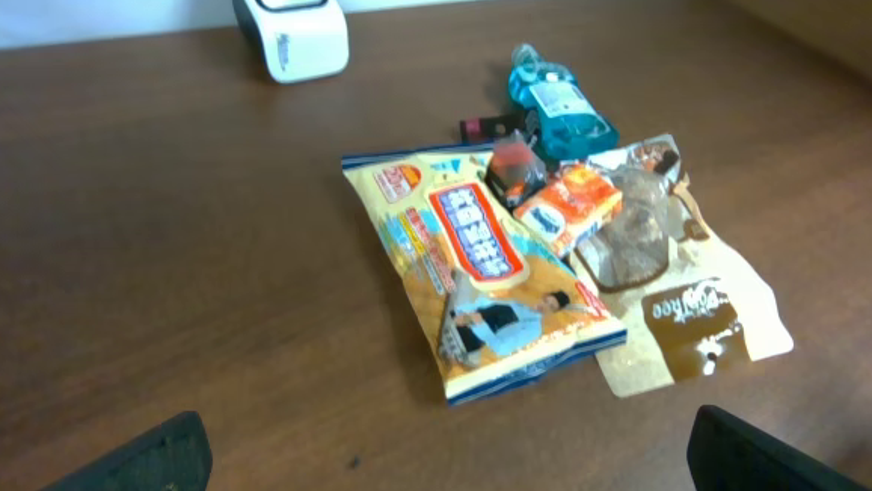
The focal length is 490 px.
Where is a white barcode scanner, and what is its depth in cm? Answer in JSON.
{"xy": [291, 21], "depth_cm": 47.2}
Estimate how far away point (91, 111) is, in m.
0.437
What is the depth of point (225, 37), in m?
0.547
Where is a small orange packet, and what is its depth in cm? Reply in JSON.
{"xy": [577, 203], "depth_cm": 39.4}
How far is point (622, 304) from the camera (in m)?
0.369
